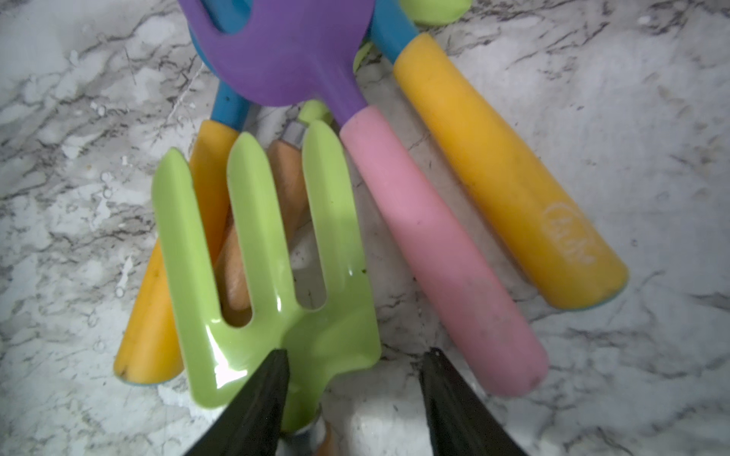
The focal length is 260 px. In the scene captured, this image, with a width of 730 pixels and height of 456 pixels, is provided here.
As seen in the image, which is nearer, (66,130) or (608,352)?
(608,352)

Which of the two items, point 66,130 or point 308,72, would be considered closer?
point 308,72

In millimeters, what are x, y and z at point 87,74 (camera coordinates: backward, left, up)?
(-137, 145, 74)

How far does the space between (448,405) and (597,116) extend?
11.7 centimetres

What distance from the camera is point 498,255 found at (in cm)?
10.5

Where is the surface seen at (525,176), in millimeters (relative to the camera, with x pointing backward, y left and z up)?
(-82, -55, 13)

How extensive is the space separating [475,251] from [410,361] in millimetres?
54

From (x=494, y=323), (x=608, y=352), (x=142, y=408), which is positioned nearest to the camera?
(x=494, y=323)

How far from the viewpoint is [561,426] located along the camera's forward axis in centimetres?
10.0

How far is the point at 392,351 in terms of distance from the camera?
0.358 ft

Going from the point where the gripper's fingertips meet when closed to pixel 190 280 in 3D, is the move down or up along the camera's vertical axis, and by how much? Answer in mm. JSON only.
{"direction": "up", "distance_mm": 32}

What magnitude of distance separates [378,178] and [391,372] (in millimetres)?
77

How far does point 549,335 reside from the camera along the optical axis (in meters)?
0.102

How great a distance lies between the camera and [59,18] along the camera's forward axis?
0.464 ft

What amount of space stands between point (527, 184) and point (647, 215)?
2.41 inches

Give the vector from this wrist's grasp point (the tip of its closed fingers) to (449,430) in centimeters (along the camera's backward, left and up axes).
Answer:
(2.3, -2.6, -0.5)

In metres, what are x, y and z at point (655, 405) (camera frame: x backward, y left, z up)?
(-0.096, -0.113, -0.065)

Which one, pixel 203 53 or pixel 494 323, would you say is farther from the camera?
pixel 203 53

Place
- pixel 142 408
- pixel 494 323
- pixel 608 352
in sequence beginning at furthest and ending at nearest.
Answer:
pixel 142 408 > pixel 608 352 > pixel 494 323

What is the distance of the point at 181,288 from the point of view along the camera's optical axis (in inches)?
3.37

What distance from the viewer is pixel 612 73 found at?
4.02 inches

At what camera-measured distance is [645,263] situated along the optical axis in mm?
98

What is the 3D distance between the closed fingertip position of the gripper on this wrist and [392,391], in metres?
0.027

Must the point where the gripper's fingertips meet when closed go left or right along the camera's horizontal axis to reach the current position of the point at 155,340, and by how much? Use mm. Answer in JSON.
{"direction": "left", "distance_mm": 76}

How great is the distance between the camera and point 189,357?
0.268 feet

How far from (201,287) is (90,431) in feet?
0.394

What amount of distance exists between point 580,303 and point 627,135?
0.070m
